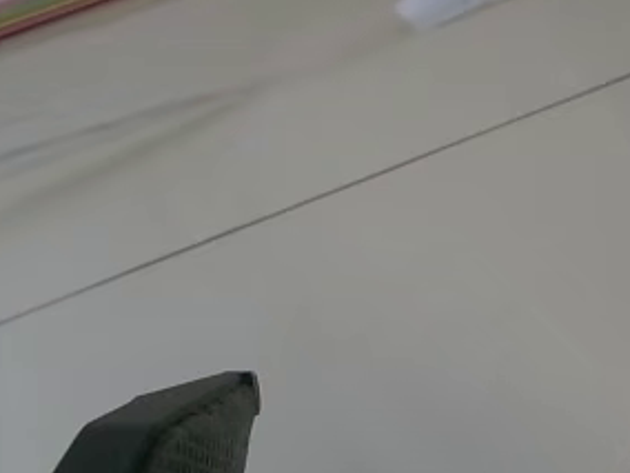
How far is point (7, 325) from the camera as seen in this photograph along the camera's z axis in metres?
0.274

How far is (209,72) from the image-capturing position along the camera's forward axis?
34.2 cm

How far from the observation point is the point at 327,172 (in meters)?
0.293

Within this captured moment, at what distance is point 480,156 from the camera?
0.283m

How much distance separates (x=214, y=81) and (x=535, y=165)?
127mm

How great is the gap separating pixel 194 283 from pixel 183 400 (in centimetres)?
18.1

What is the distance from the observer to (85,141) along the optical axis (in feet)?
1.076

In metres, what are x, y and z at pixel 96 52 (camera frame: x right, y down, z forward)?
(-0.082, -0.070, 0.366)

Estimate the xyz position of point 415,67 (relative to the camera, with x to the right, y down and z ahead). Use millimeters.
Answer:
(37, -60, 322)

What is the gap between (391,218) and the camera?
0.888ft

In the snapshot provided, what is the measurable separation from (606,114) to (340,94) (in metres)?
0.093

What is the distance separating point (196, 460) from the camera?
8.5 centimetres

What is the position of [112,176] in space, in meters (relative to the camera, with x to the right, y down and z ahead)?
(-0.066, -0.019, 0.312)

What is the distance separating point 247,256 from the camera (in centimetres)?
27.3

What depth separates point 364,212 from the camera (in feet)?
0.903

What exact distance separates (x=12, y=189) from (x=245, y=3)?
119 mm
